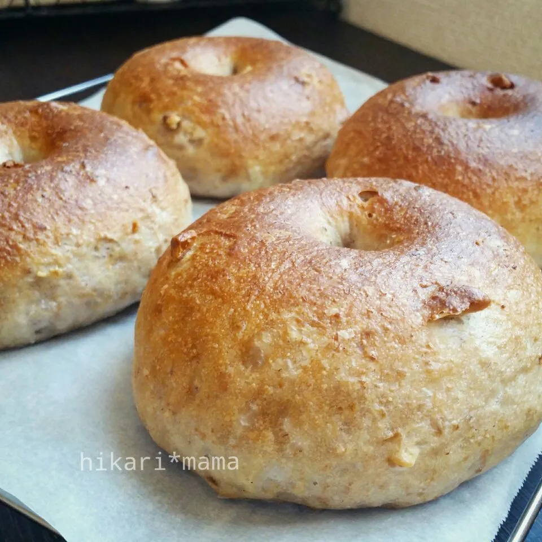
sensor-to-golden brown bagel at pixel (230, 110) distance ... 40.4 cm
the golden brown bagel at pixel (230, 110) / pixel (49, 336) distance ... 12.3 cm
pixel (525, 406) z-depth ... 29.4 cm
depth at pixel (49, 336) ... 34.3 cm
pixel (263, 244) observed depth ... 30.1 cm
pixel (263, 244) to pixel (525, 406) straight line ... 9.2 cm
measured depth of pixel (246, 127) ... 40.5 cm
